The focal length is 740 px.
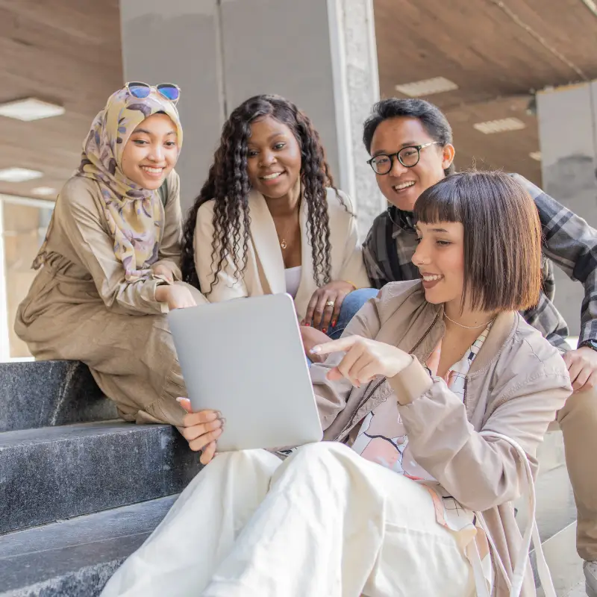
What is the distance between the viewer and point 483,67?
7.79 meters

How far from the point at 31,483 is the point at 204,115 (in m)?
2.64

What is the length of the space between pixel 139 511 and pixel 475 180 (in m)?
1.21

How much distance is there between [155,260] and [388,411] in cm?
127

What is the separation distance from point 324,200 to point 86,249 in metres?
0.87

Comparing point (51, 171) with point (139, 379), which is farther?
point (51, 171)

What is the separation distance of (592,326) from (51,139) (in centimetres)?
797

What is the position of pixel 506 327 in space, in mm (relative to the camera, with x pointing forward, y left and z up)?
(1575, -441, -61)

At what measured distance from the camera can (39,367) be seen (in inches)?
95.3

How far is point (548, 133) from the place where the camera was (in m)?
8.08

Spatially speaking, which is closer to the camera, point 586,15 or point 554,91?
point 586,15

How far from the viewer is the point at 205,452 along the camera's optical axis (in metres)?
1.44

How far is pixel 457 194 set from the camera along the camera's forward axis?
5.08 ft

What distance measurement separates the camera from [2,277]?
10.6 meters

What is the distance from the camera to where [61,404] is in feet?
8.12

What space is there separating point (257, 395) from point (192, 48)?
317cm

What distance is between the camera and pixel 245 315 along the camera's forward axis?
1293 mm

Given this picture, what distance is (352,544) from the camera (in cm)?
123

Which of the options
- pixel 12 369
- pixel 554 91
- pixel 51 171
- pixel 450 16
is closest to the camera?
pixel 12 369

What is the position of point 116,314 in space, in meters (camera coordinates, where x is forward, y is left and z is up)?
(2.51, 0.62, -0.05)

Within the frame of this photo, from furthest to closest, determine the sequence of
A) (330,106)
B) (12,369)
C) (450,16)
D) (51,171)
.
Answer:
(51,171) > (450,16) > (330,106) > (12,369)

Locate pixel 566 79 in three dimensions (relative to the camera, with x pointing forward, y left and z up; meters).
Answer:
(8.09, -2.92, 2.39)

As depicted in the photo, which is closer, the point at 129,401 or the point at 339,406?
the point at 339,406
